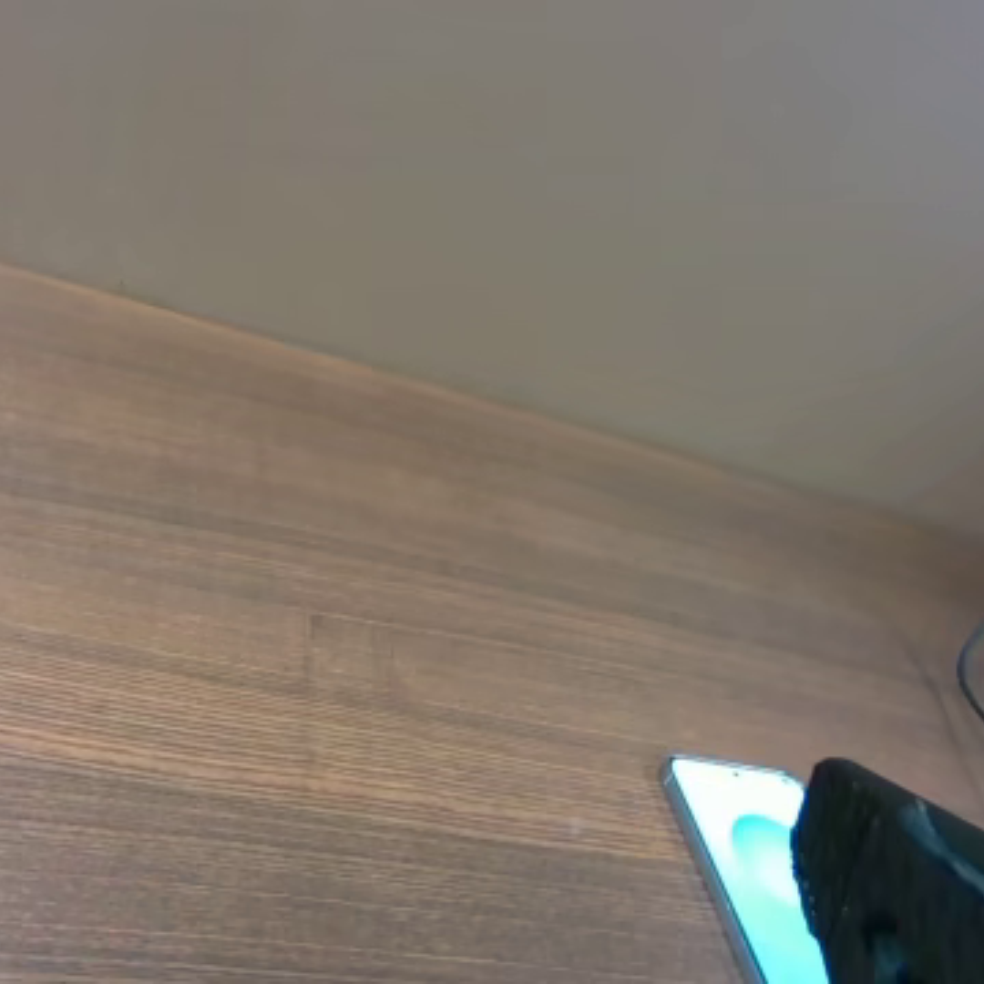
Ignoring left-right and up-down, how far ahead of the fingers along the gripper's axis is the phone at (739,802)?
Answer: Looks like 0.203 m.
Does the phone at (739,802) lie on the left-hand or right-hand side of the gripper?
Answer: Confirmed: right.
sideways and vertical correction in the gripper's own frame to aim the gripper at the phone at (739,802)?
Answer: Move the gripper 0.153 m right and 0.205 m down.
